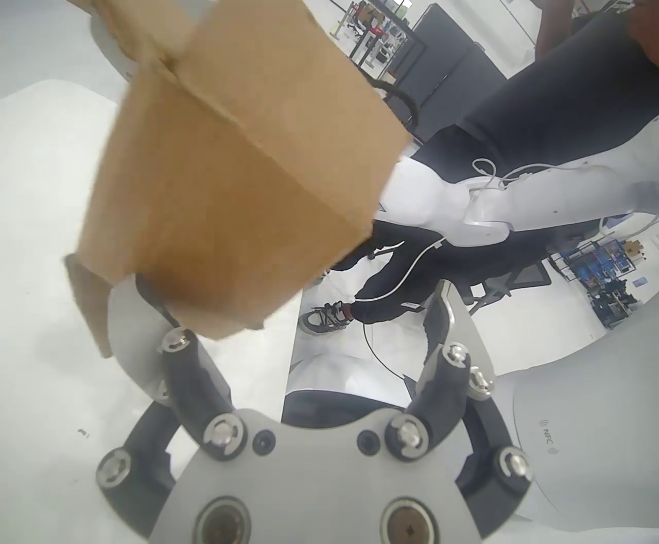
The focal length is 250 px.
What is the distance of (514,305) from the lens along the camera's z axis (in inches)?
115.77

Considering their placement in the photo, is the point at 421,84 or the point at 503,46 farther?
the point at 503,46

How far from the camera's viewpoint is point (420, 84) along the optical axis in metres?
3.732

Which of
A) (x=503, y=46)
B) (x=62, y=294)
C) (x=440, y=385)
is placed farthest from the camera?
(x=503, y=46)

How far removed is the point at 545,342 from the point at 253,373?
12.474 feet

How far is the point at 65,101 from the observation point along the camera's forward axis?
15.92 inches

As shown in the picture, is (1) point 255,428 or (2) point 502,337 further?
(2) point 502,337

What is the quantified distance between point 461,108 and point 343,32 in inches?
101.47

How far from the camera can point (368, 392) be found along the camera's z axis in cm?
82.9

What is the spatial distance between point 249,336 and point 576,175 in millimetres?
521

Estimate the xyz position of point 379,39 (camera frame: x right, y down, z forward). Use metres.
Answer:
(1.035, -4.033, 4.058)

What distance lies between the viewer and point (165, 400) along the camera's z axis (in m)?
0.074

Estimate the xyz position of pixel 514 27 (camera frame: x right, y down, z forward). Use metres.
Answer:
(3.719, -4.669, 4.135)

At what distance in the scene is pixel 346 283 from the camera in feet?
5.177

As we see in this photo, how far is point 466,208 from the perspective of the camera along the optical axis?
0.407 meters

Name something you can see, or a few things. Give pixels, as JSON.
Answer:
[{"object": "table", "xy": [41, 206]}, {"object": "carton", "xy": [238, 197]}]

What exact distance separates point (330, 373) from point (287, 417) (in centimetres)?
20.9

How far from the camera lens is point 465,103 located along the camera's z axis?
376.7 centimetres
